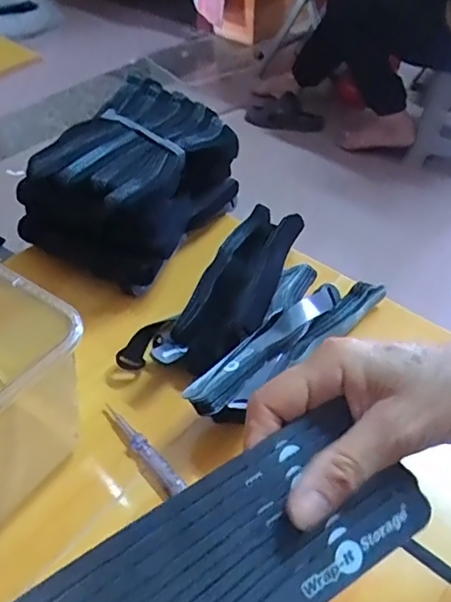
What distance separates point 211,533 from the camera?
0.22 m

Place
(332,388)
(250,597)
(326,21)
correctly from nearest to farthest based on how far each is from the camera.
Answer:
(250,597) < (332,388) < (326,21)

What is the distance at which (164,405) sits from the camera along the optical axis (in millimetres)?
491

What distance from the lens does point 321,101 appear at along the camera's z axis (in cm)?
149.0

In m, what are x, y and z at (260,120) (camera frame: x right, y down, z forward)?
(0.112, -0.581, 1.758)

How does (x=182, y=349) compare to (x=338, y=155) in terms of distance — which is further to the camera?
(x=338, y=155)

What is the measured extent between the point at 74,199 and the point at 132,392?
0.630 feet

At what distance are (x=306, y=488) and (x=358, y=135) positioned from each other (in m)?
1.44

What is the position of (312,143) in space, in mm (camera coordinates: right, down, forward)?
(240, -431, 1493)

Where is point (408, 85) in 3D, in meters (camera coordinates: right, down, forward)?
(0.538, -0.631, 1.589)

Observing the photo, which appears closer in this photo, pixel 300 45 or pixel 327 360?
pixel 327 360

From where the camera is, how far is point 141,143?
57.5 centimetres

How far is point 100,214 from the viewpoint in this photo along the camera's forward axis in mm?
523

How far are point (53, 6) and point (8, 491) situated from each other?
2.52 m

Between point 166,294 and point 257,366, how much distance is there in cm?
16.6

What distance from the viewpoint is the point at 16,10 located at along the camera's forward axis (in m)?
2.43

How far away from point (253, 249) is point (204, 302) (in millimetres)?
90

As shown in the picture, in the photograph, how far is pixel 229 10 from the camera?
2466 mm

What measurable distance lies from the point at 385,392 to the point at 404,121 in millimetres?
1266

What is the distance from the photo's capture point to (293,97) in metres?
1.58

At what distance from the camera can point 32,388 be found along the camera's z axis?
48.1cm

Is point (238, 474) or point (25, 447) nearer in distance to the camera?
point (238, 474)

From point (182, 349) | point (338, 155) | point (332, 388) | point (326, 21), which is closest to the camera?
point (332, 388)
